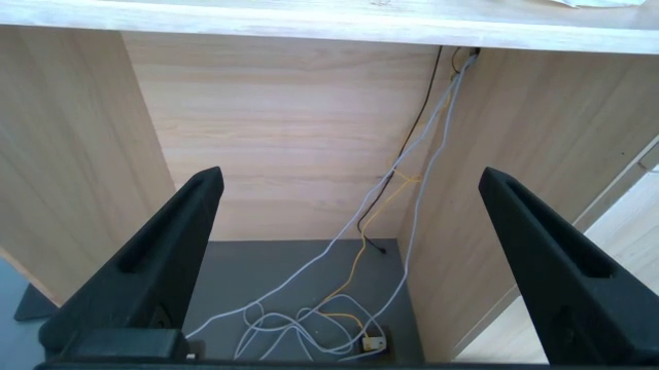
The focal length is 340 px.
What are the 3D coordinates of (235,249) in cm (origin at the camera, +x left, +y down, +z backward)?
(33.8, 18.2, -123.3)

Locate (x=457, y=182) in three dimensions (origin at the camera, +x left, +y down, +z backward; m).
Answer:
(-0.305, -0.037, -0.845)

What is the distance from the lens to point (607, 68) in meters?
0.462

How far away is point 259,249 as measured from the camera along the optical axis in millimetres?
1239

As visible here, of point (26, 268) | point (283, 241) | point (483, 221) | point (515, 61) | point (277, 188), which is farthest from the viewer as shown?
point (283, 241)

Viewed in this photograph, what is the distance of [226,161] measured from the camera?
99.3cm

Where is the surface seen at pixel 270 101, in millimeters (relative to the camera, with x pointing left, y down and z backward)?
(150, -239, -860)

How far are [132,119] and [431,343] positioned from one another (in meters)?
0.974

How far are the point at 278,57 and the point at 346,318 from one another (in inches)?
31.01

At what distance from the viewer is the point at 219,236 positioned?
4.050 ft

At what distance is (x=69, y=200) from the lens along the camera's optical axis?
0.588 m

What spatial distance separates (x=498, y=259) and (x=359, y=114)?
1.551 ft

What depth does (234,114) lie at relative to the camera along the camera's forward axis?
0.880 m

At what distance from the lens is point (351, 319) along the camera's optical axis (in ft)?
3.635

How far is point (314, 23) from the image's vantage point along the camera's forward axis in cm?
23.5

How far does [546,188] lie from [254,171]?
0.732m

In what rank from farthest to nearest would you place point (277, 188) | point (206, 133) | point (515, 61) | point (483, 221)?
point (277, 188)
point (206, 133)
point (483, 221)
point (515, 61)

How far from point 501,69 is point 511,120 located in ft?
0.362

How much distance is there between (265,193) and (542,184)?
2.480 feet

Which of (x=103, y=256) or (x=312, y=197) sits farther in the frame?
(x=312, y=197)

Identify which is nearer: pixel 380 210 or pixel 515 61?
pixel 515 61

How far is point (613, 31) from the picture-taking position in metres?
0.253

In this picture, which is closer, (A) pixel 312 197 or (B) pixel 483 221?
(B) pixel 483 221
